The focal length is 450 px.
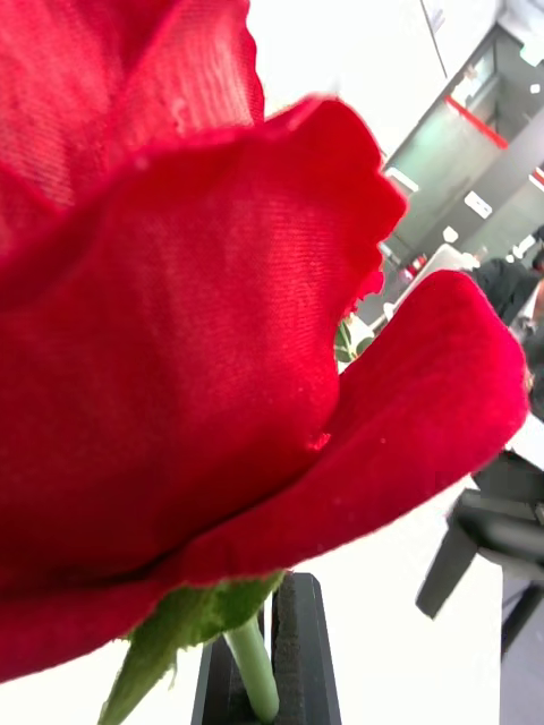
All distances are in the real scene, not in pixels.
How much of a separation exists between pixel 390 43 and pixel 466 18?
1001mm

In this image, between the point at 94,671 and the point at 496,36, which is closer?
the point at 94,671

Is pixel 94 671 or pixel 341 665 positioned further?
pixel 341 665

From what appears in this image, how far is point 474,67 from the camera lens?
4.16 meters

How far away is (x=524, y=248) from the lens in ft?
13.58

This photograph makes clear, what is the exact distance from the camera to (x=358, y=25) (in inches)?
112.91

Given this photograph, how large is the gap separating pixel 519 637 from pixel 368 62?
3.59 m

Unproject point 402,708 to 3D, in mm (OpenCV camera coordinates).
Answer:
(131, 340, 431)

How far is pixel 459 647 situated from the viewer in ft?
1.77

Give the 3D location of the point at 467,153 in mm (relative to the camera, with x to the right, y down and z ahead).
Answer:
(1875, -1988, 4175)

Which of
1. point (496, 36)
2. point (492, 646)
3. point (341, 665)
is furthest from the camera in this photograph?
point (496, 36)

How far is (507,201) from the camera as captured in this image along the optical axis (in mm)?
4115

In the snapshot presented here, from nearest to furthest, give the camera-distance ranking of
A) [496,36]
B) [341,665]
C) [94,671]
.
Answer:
[94,671] → [341,665] → [496,36]

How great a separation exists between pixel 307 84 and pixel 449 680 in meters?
3.35

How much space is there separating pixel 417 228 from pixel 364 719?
466.3cm

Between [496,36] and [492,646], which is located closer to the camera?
[492,646]

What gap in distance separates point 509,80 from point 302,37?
102.64 inches

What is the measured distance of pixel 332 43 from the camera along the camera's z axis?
2838mm

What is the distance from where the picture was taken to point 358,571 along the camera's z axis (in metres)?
0.53

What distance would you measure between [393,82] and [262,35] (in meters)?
1.67

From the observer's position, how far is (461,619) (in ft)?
1.90

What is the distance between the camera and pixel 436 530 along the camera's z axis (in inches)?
27.23

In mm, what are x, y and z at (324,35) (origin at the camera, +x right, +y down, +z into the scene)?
(344, -2044, 2741)
